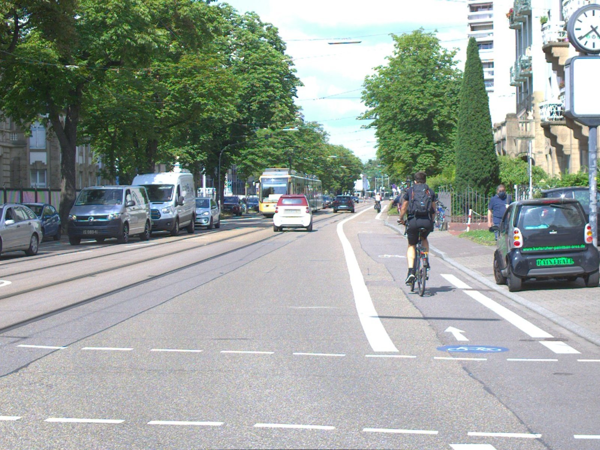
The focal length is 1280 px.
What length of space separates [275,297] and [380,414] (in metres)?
10.1

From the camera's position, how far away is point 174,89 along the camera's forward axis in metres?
69.5

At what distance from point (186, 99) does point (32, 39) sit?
18.7 m

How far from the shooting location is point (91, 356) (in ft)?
39.9

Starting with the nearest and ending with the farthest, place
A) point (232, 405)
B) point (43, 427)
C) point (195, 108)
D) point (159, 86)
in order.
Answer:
point (43, 427) < point (232, 405) < point (159, 86) < point (195, 108)

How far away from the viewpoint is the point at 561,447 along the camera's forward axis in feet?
25.9

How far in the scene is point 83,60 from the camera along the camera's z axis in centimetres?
4657

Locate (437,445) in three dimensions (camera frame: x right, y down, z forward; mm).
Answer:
(842, 1348, 7907)

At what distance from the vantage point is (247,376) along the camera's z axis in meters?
10.9

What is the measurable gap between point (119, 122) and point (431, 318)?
49492 millimetres

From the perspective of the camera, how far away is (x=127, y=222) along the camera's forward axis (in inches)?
1647

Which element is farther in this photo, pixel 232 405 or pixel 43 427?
pixel 232 405

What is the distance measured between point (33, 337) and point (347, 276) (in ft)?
37.4

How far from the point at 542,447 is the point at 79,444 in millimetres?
2823

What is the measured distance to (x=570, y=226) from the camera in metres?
21.4

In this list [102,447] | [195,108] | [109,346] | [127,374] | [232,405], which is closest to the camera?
[102,447]

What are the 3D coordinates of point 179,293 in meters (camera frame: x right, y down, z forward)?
(-1.83, 1.03, 19.49)

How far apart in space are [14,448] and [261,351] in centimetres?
510

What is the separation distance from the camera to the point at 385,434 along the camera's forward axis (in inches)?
321

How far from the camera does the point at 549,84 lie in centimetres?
6912

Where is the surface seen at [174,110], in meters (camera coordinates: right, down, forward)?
(-6.78, -6.19, 69.60)

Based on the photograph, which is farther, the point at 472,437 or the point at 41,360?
the point at 41,360

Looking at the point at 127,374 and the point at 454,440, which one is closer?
the point at 454,440
